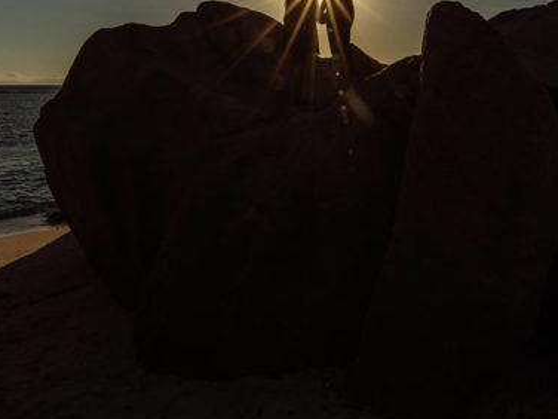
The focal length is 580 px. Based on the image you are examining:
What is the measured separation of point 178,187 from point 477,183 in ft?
11.6

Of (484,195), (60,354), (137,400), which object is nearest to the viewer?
(484,195)

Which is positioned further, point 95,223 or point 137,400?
point 95,223

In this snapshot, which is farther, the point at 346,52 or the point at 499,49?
the point at 346,52

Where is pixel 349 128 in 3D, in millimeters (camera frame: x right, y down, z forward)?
(743, -851, 5951)

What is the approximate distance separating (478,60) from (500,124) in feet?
2.02

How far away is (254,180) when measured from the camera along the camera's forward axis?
600 cm

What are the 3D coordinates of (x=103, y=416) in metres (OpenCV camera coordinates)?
(-1.49, 1.77, 5.39)

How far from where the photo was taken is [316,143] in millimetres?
6075

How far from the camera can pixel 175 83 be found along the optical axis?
7573 mm

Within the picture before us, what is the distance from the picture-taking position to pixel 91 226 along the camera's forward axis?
786cm

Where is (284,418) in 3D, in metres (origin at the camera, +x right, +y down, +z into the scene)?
(0.07, 1.77, 5.13)

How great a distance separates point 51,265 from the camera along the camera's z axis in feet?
32.4

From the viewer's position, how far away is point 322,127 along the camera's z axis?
6196 mm

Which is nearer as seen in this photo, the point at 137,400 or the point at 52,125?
the point at 137,400

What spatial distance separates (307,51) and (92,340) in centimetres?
465

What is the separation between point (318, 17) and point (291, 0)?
455 mm

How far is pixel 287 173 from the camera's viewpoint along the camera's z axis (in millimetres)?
5956

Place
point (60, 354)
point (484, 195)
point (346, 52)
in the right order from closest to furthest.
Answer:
point (484, 195)
point (60, 354)
point (346, 52)

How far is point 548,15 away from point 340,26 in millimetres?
2895

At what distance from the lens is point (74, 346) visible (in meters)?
6.84

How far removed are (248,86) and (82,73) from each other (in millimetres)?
2198

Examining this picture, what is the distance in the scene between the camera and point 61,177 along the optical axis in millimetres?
8031
